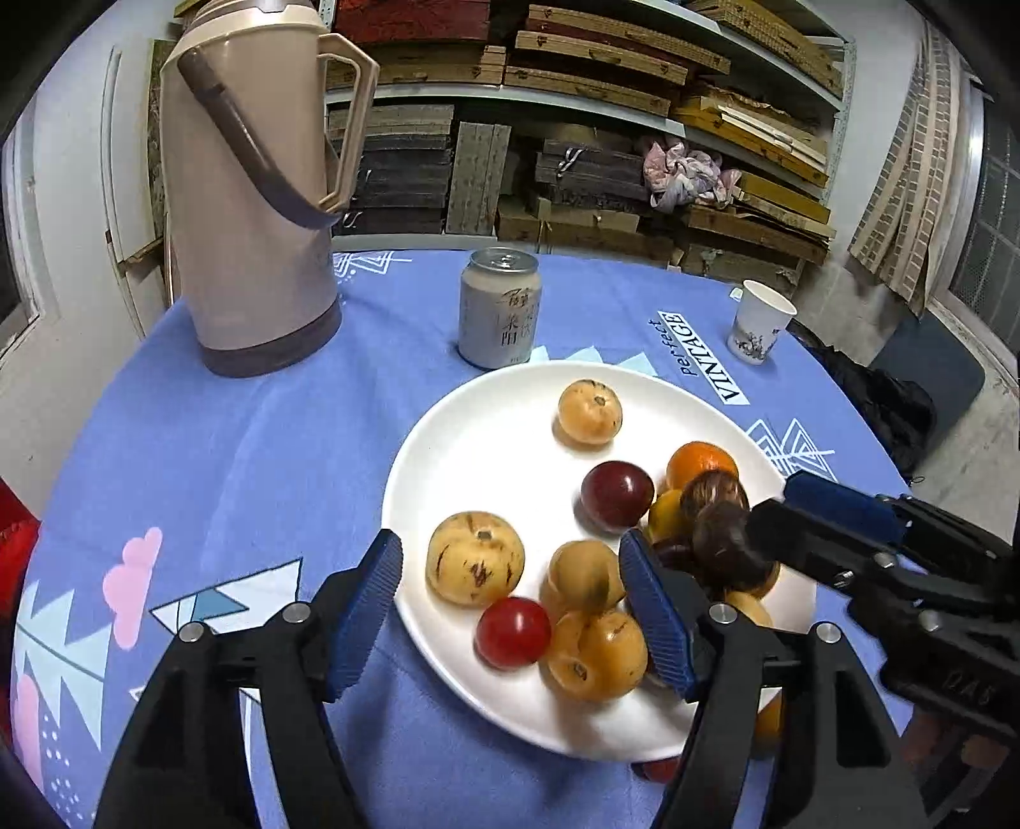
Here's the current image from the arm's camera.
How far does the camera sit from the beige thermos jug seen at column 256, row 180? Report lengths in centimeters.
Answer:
About 18.1 cm from the camera.
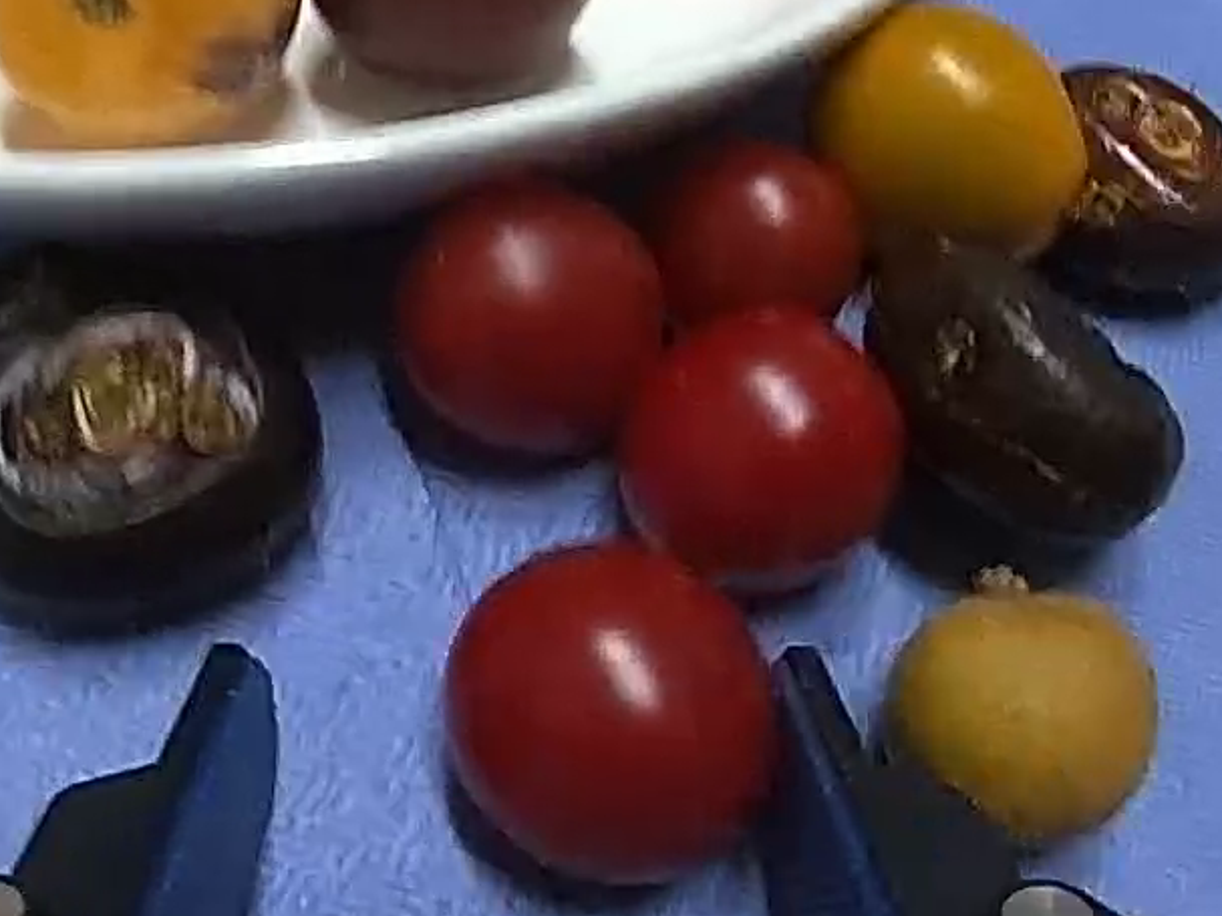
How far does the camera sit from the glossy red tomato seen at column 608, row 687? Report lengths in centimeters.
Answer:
About 10.4 cm from the camera.
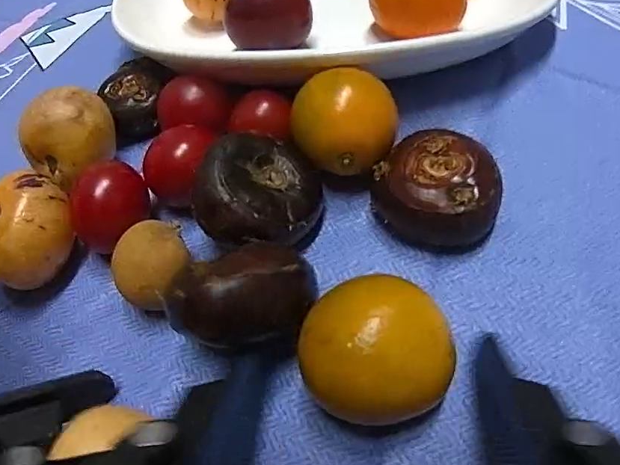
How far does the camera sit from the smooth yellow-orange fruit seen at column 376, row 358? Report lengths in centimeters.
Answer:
About 9.4 cm from the camera.
